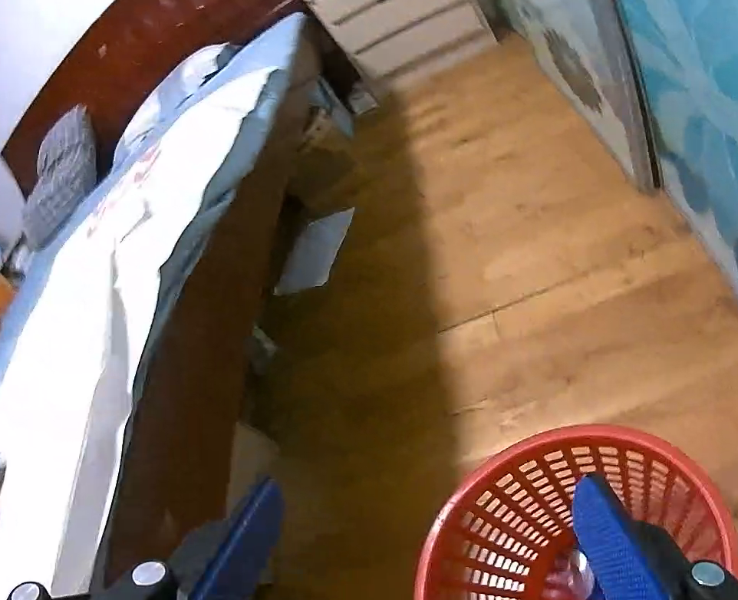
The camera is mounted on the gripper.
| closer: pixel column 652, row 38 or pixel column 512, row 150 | Pixel column 652, row 38 |
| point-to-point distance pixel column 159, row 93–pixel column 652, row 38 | 1836mm |
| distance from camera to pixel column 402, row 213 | 1181mm |
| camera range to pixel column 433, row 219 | 1099mm |
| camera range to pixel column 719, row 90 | 378mm |
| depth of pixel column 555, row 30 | 865mm |
